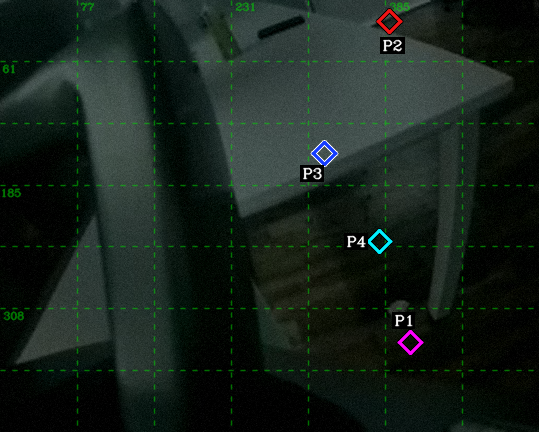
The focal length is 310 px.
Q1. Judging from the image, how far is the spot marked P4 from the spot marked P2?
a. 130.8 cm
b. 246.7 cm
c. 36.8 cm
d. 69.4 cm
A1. b

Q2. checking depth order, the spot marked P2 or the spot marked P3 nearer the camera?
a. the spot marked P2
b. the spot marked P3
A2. b

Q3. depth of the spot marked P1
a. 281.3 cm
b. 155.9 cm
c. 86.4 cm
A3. c

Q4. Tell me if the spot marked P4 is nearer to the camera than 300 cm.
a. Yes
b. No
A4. a

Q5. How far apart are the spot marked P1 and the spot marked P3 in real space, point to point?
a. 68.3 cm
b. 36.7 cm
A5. a

